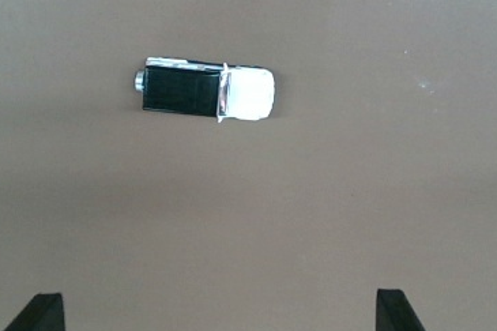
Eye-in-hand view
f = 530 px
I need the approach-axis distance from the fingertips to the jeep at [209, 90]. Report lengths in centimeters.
about 34.1 centimeters
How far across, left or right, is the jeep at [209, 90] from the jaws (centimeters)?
left 3.5 centimeters
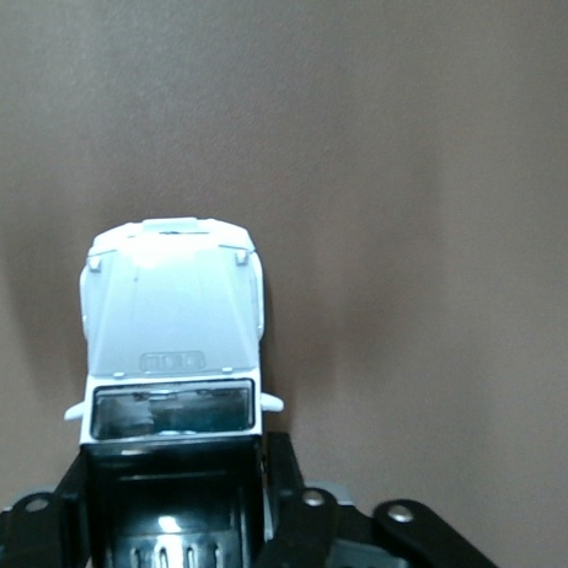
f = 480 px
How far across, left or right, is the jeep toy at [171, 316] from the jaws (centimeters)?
left 0.3 centimeters
